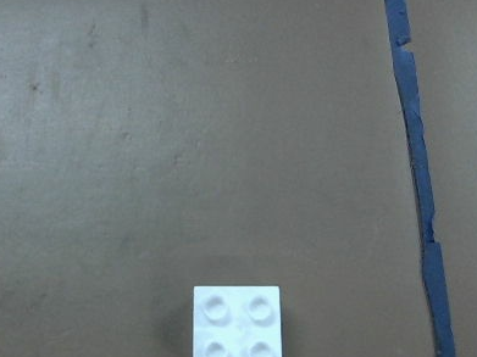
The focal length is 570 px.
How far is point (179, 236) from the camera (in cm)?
23.7
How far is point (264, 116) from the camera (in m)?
0.254
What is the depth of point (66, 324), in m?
0.227
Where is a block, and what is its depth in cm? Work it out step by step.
Position in the image: (237, 323)
Endpoints: (193, 332), (279, 332)
Size in pixels = 279 - 193 = 86 px
Real size: about 3.1 cm
Distance = focal length * real size / size in pixels = 570 * 3.1 / 86 = 20.5 cm
